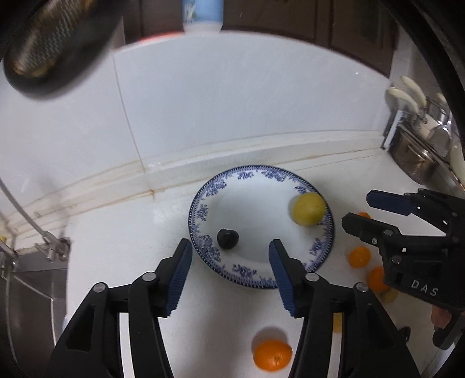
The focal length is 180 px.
Operator: How wide is the small dark fruit seen at (227, 238), so I know how far to open the claw (centimetres)?
Robot: Around 2.7 centimetres across.
Operator: Depth-wise, the raised ledge seen at (261, 148) or the yellow fruit seen at (309, 208): which comes first?
Robot: The yellow fruit is the nearer one.
Operator: At what distance from the camera does the blue-patterned white plate seen at (256, 201) appear (centimetres)?
Robot: About 28.6 centimetres.
